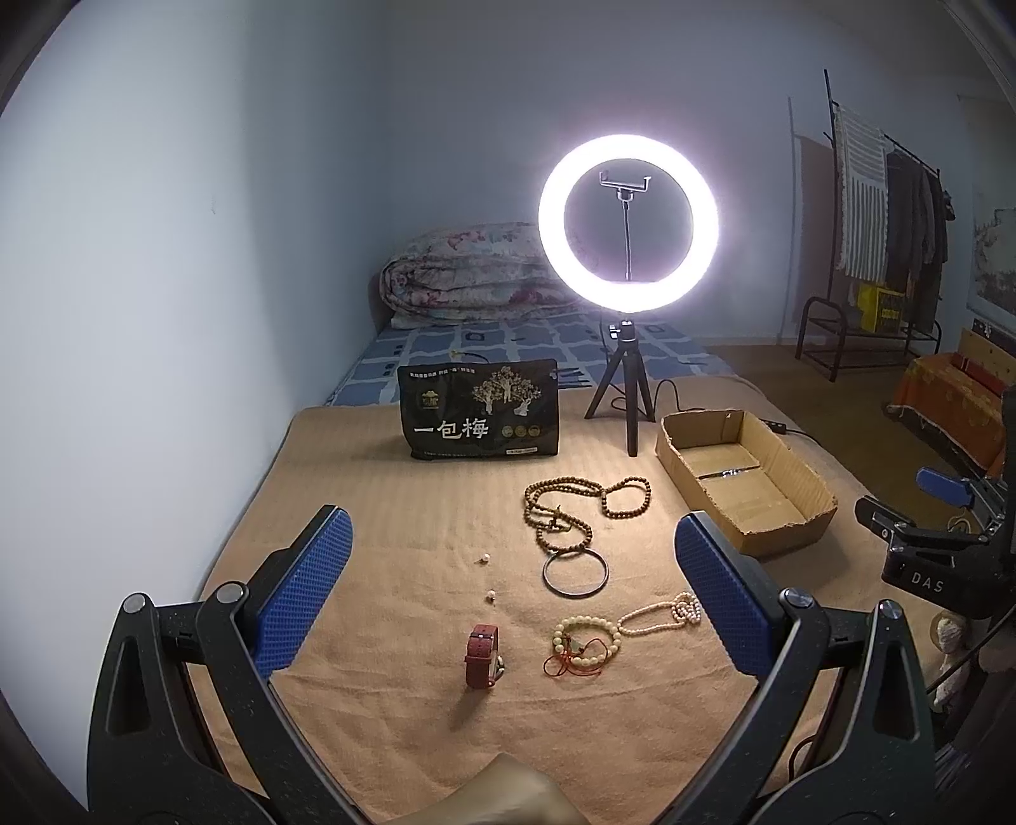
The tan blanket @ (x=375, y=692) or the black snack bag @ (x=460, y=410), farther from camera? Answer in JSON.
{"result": "black snack bag"}

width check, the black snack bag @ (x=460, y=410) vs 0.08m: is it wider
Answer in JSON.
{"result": true}

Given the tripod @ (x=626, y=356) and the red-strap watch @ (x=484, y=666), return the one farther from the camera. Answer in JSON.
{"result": "tripod"}

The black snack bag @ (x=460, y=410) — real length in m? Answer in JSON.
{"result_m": 0.234}

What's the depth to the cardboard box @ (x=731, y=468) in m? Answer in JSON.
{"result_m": 0.516}

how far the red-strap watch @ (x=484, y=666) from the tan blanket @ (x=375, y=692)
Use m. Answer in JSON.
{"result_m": 0.113}

